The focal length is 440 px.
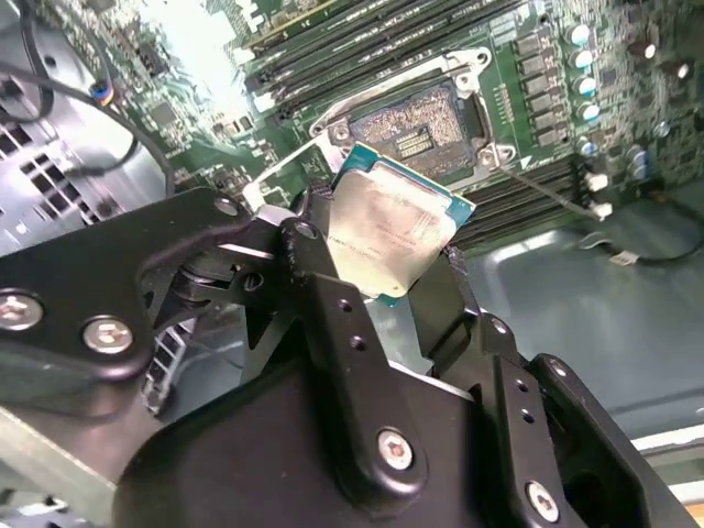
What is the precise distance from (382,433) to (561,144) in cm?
23.7

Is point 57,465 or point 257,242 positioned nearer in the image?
point 57,465

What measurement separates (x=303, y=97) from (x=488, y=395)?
191 mm

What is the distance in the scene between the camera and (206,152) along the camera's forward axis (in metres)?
0.254

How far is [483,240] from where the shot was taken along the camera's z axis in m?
0.283

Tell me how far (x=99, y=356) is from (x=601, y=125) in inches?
10.54

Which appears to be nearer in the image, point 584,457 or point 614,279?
point 584,457

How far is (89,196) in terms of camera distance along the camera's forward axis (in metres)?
0.281

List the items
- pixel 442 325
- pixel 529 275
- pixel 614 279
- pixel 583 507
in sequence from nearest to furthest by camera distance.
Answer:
pixel 583 507
pixel 442 325
pixel 614 279
pixel 529 275

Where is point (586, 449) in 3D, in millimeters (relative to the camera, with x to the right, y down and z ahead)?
(52, 41, 95)

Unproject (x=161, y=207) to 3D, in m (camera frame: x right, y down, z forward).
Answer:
(-0.039, -0.011, 0.090)

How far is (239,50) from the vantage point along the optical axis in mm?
222

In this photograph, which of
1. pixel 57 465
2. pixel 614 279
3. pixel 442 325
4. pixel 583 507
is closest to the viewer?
pixel 57 465

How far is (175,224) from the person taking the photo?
8.8 cm

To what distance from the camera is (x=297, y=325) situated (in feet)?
0.289

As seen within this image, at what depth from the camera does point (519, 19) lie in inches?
8.31

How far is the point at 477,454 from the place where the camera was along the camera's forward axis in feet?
0.258

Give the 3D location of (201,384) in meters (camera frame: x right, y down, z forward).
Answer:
(-0.108, 0.089, 0.316)

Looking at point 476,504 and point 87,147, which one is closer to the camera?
point 476,504

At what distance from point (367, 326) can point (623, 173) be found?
24.3cm

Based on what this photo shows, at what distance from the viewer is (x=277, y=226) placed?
11.6 cm

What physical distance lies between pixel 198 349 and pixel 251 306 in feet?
0.860

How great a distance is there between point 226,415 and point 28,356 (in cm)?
2.5
